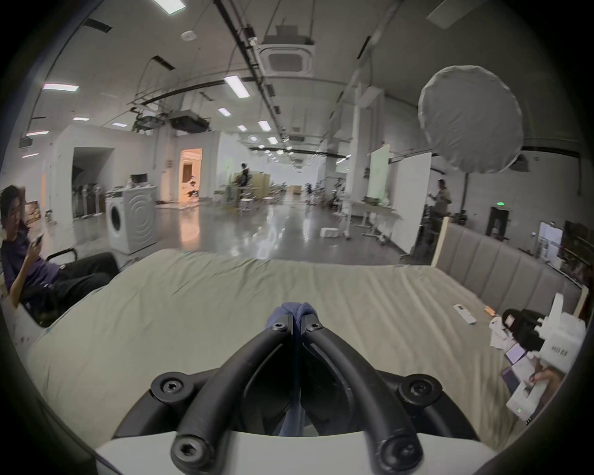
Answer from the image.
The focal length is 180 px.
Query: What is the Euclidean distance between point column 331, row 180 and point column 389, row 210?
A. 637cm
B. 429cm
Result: B
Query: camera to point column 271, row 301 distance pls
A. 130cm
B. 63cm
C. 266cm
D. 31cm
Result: B
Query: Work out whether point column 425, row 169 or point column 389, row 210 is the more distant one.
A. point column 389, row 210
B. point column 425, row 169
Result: A
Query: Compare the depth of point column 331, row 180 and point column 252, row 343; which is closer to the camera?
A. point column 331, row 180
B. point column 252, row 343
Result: B
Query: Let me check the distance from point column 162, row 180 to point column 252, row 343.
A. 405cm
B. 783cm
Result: B
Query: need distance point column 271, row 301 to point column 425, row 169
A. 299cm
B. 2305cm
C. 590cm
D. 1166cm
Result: A
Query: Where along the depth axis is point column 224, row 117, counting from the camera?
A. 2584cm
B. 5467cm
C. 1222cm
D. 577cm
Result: D
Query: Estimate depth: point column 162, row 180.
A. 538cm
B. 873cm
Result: A
